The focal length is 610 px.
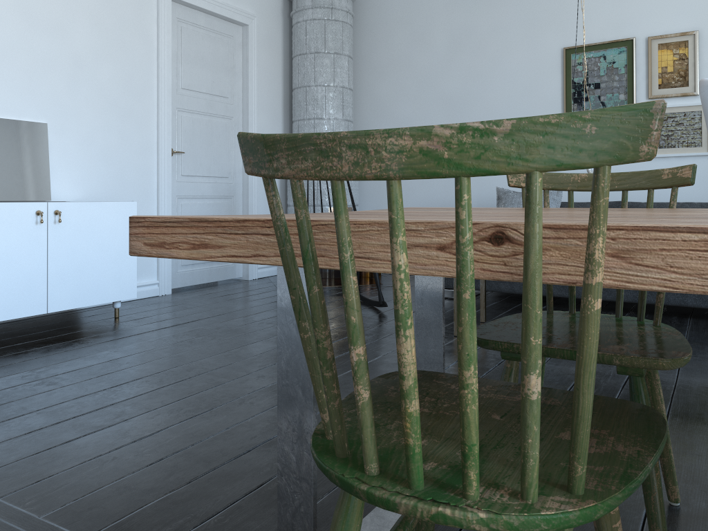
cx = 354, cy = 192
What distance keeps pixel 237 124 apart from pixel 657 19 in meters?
3.64

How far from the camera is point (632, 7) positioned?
4.93 metres

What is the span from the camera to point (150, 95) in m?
4.67

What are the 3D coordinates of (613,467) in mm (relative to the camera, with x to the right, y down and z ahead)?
(290, 307, 680)

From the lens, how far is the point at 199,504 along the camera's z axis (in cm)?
149

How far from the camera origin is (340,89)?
584 cm

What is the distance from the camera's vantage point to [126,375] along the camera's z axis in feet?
8.43

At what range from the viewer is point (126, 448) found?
182 centimetres

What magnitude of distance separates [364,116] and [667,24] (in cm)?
281

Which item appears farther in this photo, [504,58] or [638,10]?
[504,58]

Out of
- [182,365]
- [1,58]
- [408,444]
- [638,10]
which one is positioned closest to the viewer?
[408,444]

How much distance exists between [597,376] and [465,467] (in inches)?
86.6

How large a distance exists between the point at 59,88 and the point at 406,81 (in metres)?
3.17

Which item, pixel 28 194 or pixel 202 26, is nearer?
pixel 28 194

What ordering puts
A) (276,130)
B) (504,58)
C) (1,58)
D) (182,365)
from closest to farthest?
(182,365) < (1,58) < (504,58) < (276,130)

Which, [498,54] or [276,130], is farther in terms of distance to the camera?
[276,130]

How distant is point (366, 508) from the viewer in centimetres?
146

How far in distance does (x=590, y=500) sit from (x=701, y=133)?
4.80 meters

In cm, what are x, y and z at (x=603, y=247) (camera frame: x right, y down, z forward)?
(22, 5, 55)

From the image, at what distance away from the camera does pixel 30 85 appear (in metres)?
3.86

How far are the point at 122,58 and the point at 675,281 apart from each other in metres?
4.49

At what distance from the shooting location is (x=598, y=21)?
5.07m

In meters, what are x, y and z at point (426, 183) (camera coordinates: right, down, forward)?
(0.70, -0.09, 5.85)
